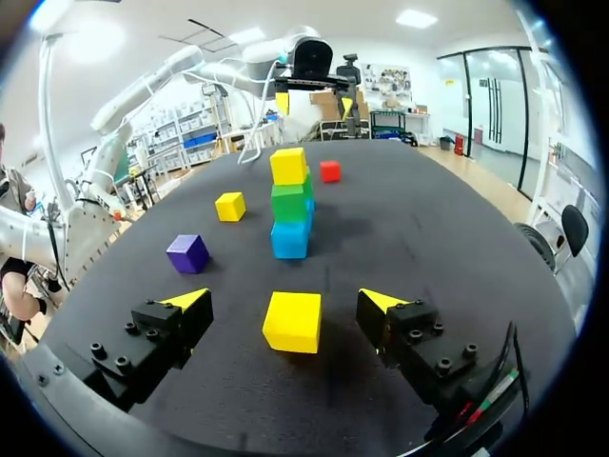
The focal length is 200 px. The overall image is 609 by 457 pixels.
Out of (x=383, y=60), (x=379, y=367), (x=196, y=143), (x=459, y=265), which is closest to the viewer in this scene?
(x=379, y=367)

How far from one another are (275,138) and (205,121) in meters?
1.873

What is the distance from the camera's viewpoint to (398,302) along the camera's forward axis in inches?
3.07

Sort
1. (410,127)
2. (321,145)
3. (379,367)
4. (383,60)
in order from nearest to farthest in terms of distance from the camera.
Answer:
(379,367) → (321,145) → (383,60) → (410,127)

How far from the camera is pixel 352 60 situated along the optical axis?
1.855m

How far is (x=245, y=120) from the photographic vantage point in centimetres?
393.8

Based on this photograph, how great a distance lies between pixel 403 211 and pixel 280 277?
176 millimetres

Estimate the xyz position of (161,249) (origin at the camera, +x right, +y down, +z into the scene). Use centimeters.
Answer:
(-17.7, 3.9, 23.2)

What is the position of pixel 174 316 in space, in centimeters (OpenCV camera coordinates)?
(-4.6, 3.7, 6.3)

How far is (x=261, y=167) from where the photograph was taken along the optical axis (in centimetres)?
48.1

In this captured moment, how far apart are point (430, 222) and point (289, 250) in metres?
0.172

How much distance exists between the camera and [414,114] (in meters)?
3.298

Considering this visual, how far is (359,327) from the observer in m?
0.118

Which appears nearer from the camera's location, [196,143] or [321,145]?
[321,145]

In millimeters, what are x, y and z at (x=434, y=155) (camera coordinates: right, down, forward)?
(2689, -1238, 2932)

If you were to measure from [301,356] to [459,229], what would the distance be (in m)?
0.220

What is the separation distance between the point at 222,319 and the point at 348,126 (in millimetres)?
2716

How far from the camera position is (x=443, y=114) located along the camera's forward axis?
321.4 cm

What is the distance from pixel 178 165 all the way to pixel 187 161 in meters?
0.425

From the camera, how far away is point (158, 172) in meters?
4.222

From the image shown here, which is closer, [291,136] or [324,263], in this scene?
[324,263]

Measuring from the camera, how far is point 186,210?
1.074 ft

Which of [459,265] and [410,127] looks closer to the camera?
[459,265]
